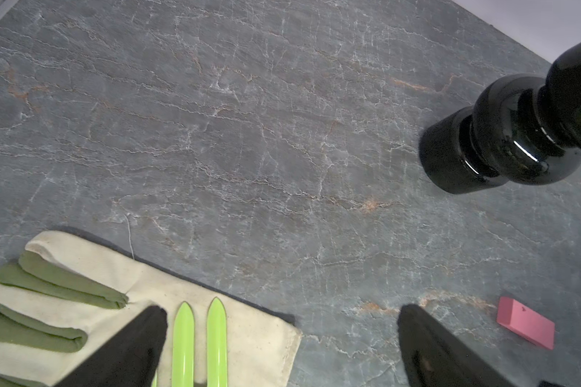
In the gripper's forward direction, the gap from the tips to the pink block measures 11 cm.
With respect to the gripper tips, the lateral displacement of the pink block is 26 cm to the right.
